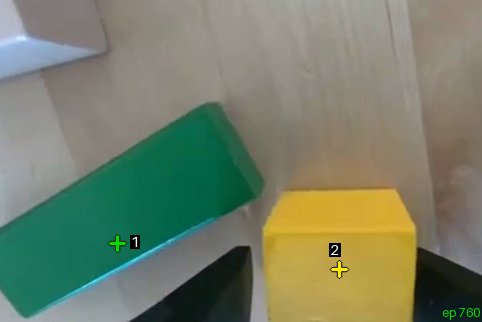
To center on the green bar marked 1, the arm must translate left.
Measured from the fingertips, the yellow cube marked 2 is 3.1cm away.
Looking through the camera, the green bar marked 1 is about 9.8cm away.
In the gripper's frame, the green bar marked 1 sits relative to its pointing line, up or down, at 1.0cm up.
